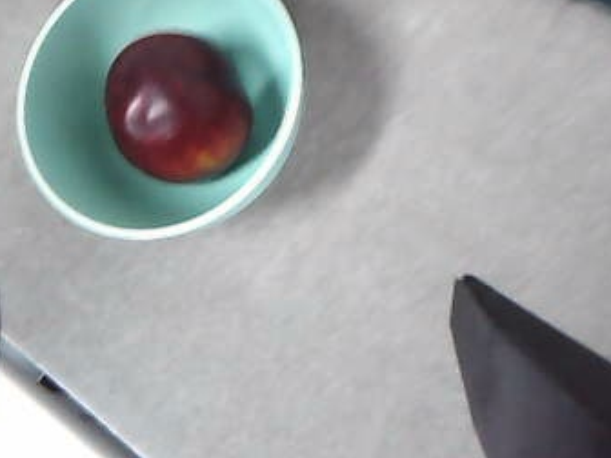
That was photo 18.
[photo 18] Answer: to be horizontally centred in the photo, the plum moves right.
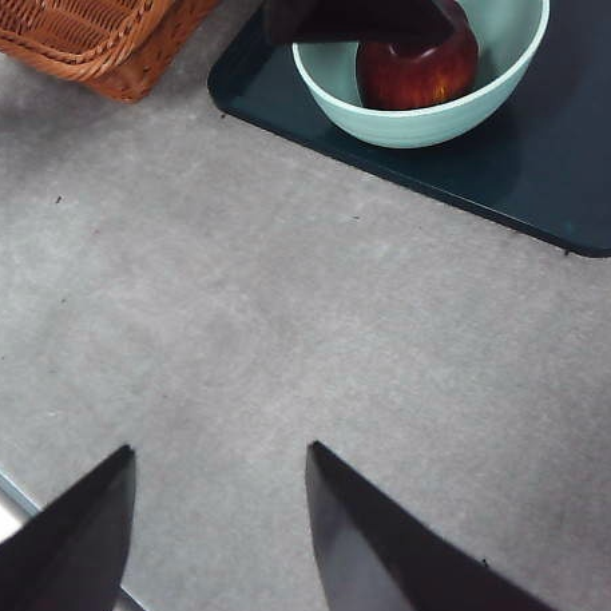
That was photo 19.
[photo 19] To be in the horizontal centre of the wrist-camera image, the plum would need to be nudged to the left.
